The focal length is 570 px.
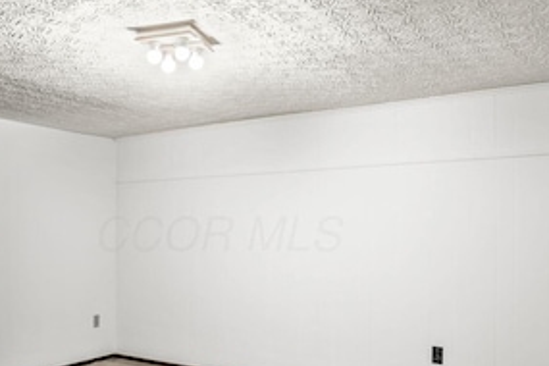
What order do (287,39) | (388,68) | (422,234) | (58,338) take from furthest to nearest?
1. (58,338)
2. (422,234)
3. (388,68)
4. (287,39)

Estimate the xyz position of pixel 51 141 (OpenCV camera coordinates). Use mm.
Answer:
(-2185, -395, 5454)

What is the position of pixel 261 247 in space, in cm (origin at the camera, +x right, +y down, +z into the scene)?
(-14, 61, 525)

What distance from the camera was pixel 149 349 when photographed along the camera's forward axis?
5798mm

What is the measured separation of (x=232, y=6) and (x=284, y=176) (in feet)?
8.70

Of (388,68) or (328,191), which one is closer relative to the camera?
(388,68)

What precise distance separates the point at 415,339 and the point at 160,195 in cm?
287

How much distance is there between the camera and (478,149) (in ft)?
14.4

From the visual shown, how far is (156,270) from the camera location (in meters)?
5.82

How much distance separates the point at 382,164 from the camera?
187 inches

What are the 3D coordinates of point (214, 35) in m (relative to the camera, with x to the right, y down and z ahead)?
(-0.32, -0.76, 3.05)

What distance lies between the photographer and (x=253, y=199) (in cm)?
534

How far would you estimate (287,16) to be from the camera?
282 centimetres

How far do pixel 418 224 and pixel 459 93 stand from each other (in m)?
1.02

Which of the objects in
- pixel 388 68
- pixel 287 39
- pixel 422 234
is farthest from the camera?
pixel 422 234

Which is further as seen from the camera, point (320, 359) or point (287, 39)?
point (320, 359)

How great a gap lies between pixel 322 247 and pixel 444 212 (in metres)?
1.04

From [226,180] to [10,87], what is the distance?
2.18 m

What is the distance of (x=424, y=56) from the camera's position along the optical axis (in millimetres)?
3571

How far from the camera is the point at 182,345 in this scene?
18.4ft

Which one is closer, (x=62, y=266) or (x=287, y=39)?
(x=287, y=39)

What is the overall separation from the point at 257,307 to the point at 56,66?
9.20 feet

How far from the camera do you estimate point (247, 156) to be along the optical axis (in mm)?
5404
